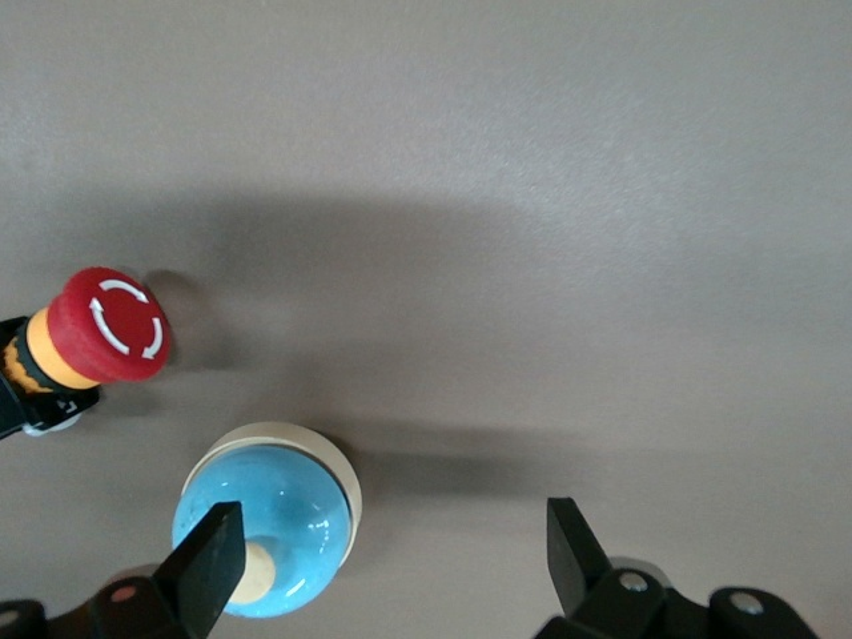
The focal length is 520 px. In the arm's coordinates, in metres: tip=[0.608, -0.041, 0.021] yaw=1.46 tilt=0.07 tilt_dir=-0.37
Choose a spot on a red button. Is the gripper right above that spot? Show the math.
Red button: pixel (95, 329)
Where the gripper would land: (400, 467)
Offset right in the picture ≈ -0.086 m
Offset up in the picture ≈ 0.060 m
Picture right, in the arm's axes = (cos(yaw), sin(yaw)) = (cos(1.46), sin(1.46)) = (0.111, 0.994)
Picture up, in the arm's axes = (-sin(yaw), cos(yaw)) = (-0.994, 0.111)
Move = offset right × picture right + offset up × picture up = -0.086 × (0.111, 0.994) + 0.060 × (-0.994, 0.111) = (-0.069, -0.079) m
Target = tip + move = (0.608, -0.041) + (-0.069, -0.079) = (0.539, -0.120) m
Length of the move = √((-0.069)² + (-0.079)²) = 0.105 m
Lined up (within 0.02 m)? 0.105 ≥ 0.02, so no
